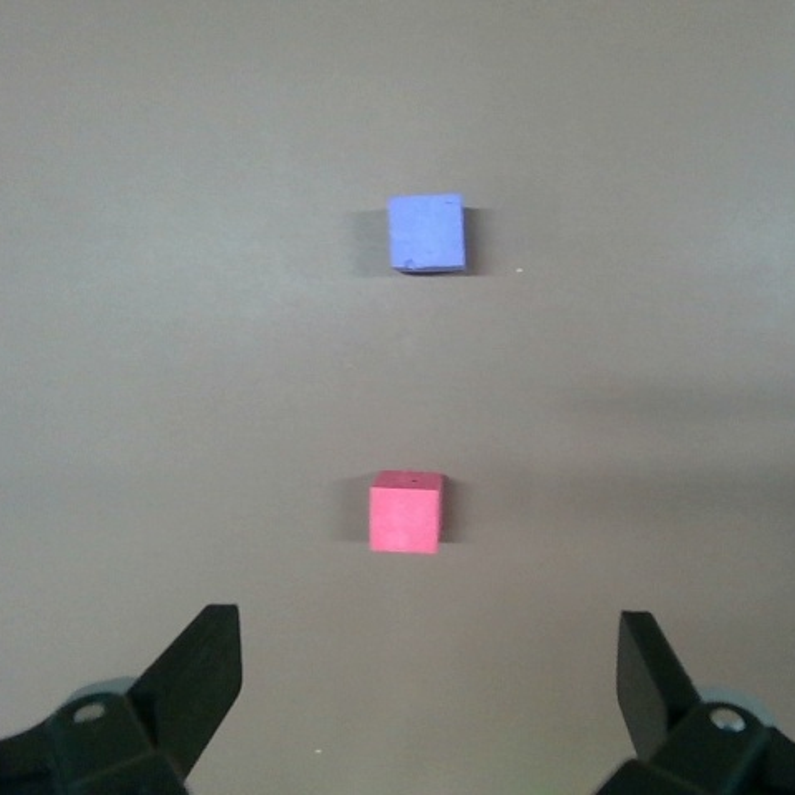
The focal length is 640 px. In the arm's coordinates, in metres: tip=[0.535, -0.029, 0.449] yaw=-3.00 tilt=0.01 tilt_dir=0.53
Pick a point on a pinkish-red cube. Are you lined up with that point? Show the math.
Pinkish-red cube: pixel (404, 497)
Where the gripper would land: (466, 425)
Error right in the picture ≈ -0.054 m
Error up in the picture ≈ -0.056 m
Picture right, in the arm's axes = (cos(yaw), sin(yaw)) = (cos(-3.00), sin(-3.00)) = (-0.990, -0.141)
Picture up, in the arm's axes = (-sin(yaw), cos(yaw)) = (0.141, -0.990)
Move = error right * picture right + error up * picture up = -0.054 * (-0.990, -0.141) + (-0.056) * (0.141, -0.990) = (0.046, 0.063) m
Goal = tip + move = (0.535, -0.029) + (0.046, 0.063) = (0.581, 0.034) m
Length of the move = sqrt(0.046^2 + 0.063^2) = 0.078 m
Lined up (within 0.02 m)? 0.078 >= 0.02, so no
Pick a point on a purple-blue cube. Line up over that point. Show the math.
Purple-blue cube: pixel (426, 224)
Where the gripper would land: (466, 425)
Error right in the picture ≈ -0.028 m
Error up in the picture ≈ 0.178 m
Picture right, in the arm's axes = (cos(yaw), sin(yaw)) = (cos(-3.00), sin(-3.00)) = (-0.990, -0.141)
Picture up, in the arm's axes = (-sin(yaw), cos(yaw)) = (0.141, -0.990)
Move = error right * picture right + error up * picture up = -0.028 * (-0.990, -0.141) + 0.178 * (0.141, -0.990) = (0.053, -0.172) m
Goal = tip + move = (0.535, -0.029) + (0.053, -0.172) = (0.588, -0.201) m
Length of the move = sqrt(0.053^2 + (-0.172)^2) = 0.180 m
Lined up before the move (within 0.02 m)? 0.180 >= 0.02, so no
